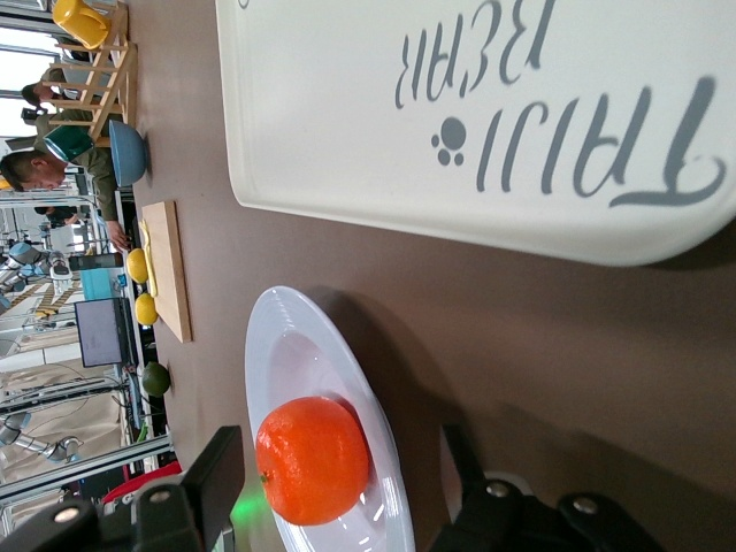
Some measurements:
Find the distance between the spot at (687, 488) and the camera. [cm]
12.5cm

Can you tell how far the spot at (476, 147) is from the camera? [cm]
16.9cm

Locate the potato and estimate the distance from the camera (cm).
Potato not found

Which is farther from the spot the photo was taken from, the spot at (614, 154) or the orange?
The orange

